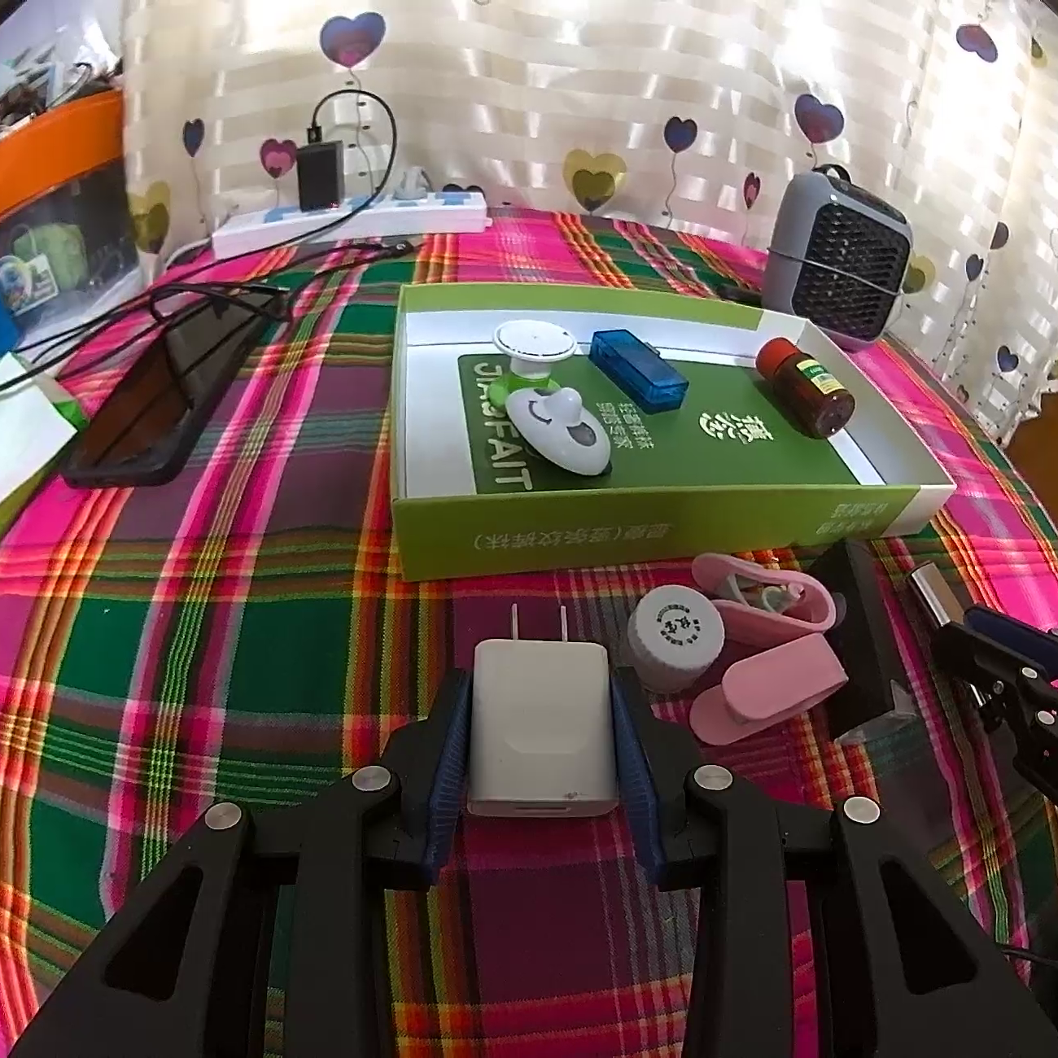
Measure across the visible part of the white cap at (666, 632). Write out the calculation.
Real size ≈ 2.6 cm
Edge pixels: (637, 603), (706, 672)
Size in the image = √((706 - 637)² + (672 - 603)²) = 98 px
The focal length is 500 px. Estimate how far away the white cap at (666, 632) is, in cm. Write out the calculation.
Depth = focal length · real size / size in the image = 500 · 2.6 / 98 = 13.3 cm
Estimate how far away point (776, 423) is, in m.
0.229
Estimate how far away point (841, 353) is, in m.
0.232
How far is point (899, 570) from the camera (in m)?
0.180
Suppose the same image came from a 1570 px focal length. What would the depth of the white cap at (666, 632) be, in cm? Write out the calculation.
Depth = focal length · real size / size in the image = 1570 · 2.6 / 98 = 41.7 cm
